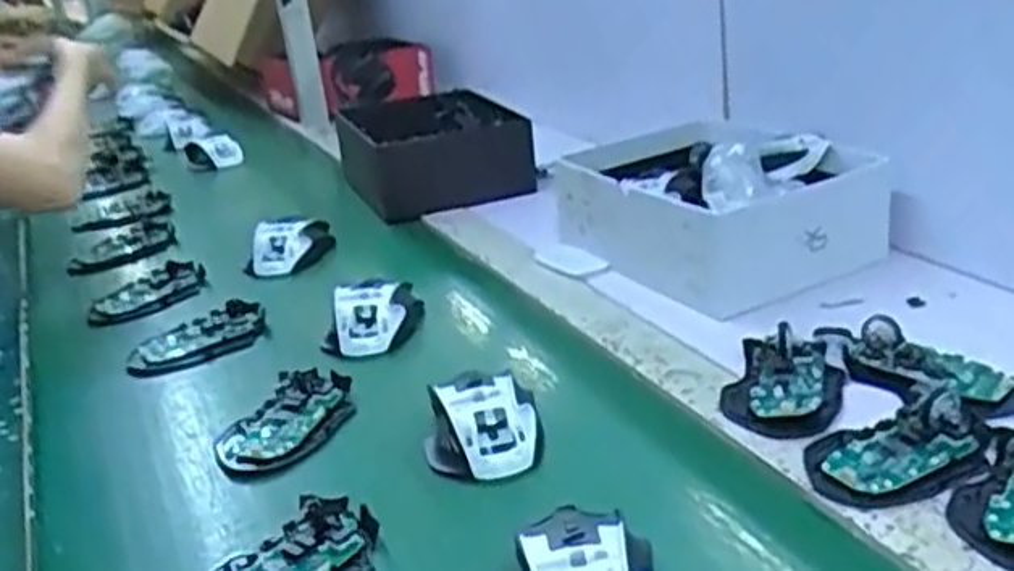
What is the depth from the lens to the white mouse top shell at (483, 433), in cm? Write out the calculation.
Opposite edges: (423, 443), (543, 443)
Actual size across the line of sight ~ 7.7 cm
Size in the image = 543 - 423 = 120 px
Focal length ~ 990 px
Depth = focal length * actual size / size in the image = 990 * 7.7 / 120 = 63.5 cm
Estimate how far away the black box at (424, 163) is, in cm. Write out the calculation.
Opposite edges: (342, 170), (533, 137)
Actual size across the line of sight ~ 23.8 cm
Size in the image = sqrt((533 - 342)**2 + (170 - 137)**2) = 194 px
Depth = focal length * actual size / size in the image = 990 * 23.8 / 194 = 121.5 cm
